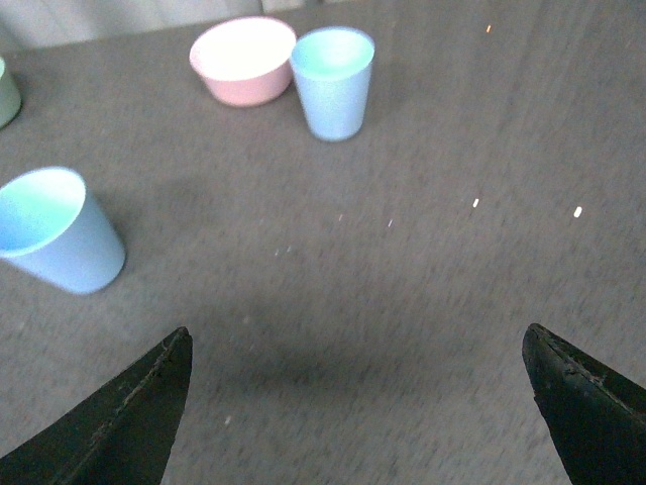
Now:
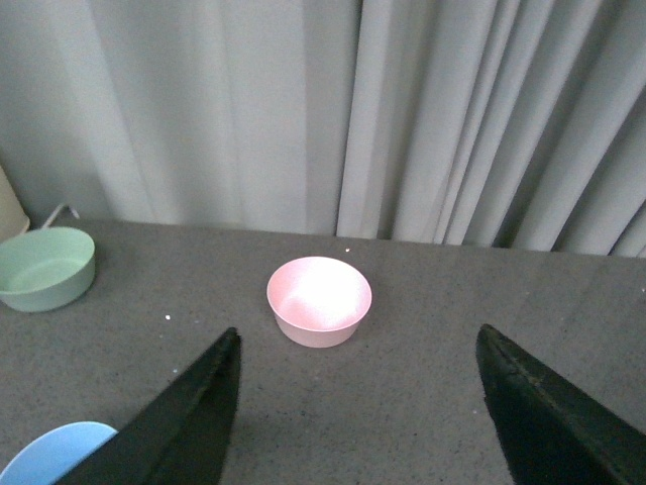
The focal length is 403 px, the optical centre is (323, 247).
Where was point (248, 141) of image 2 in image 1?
out of view
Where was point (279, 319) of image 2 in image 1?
[208, 82]
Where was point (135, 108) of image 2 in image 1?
out of view
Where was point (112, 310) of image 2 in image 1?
[50, 122]
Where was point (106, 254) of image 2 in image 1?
[27, 79]
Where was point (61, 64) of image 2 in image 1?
out of view
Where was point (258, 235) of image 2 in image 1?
[181, 29]
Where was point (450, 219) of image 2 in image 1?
out of view
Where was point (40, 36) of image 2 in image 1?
out of view
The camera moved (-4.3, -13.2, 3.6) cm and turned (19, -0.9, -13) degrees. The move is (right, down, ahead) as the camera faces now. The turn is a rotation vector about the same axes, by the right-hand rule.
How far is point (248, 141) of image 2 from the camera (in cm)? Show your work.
Same point in image 1: out of view, so can't triangulate
Depth by eye ≈ 54.2 cm
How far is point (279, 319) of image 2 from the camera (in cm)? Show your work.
Same point in image 1: (208, 82)
Lens distortion: small
Corrected for the turn = (208, 82) rotated by (-19, 0.9, 13) degrees = (246, 205)
Shift in y = 205 - 319 = -114 px
Pixels from centre = 205 - 247 = -42 px
Depth = (focal length × move down - pixels from centre × move ahead) / shift = (403 × (-13.2) - (-42) × 3.6) / (-114) = (-5319.6 - (-151.2)) / (-114) = -5168.4 / (-114) = 45.3 cm
